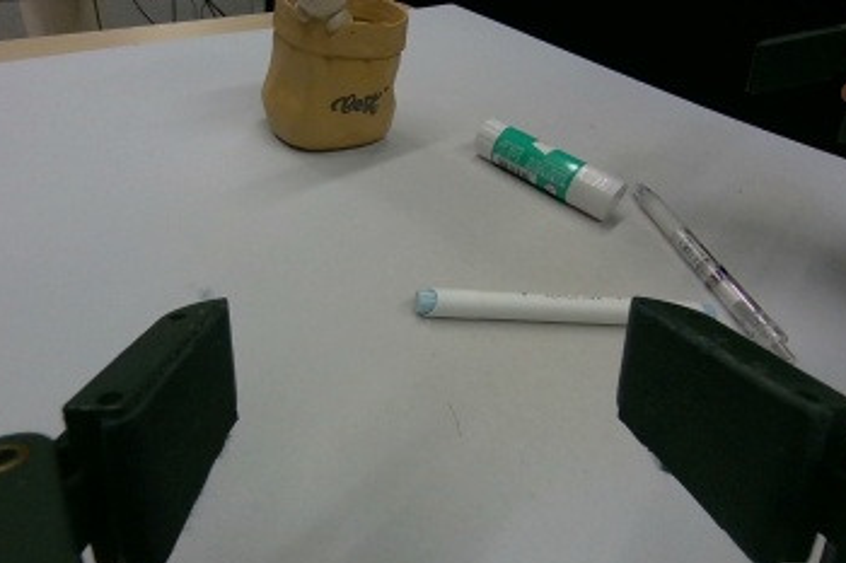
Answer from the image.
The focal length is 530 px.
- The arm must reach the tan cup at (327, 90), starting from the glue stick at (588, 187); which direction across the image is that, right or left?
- left
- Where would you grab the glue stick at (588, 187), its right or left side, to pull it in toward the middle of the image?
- left
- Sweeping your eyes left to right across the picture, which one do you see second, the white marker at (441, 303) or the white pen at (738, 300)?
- the white pen
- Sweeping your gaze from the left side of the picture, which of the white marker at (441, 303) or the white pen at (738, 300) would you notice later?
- the white pen
